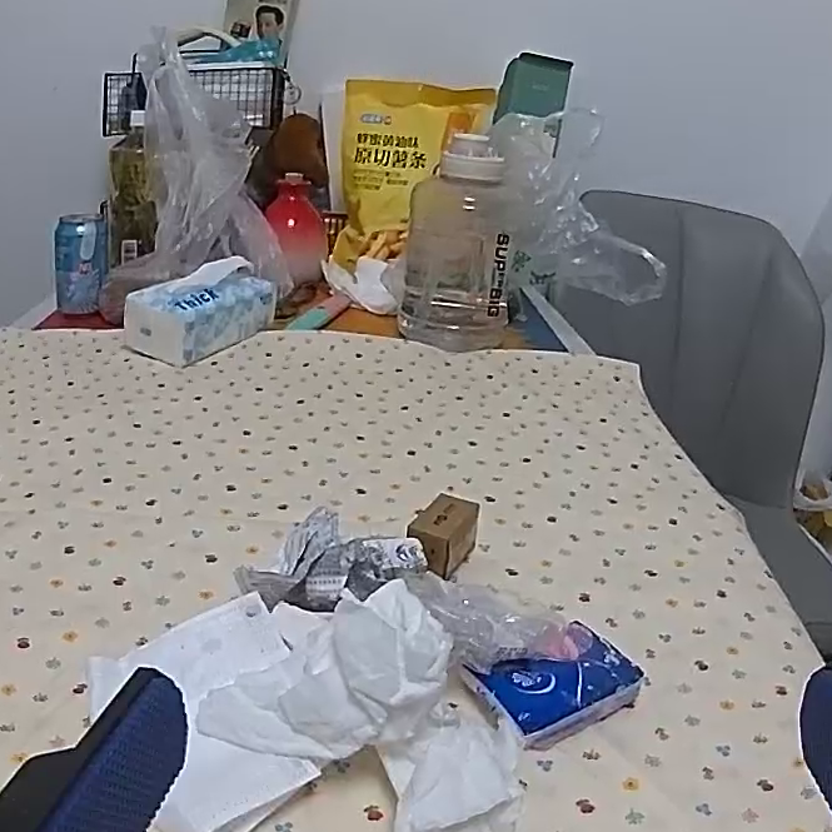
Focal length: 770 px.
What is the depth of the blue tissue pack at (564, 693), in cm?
36.5
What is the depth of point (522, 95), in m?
1.08
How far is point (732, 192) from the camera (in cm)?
125.5
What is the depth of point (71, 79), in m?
1.01
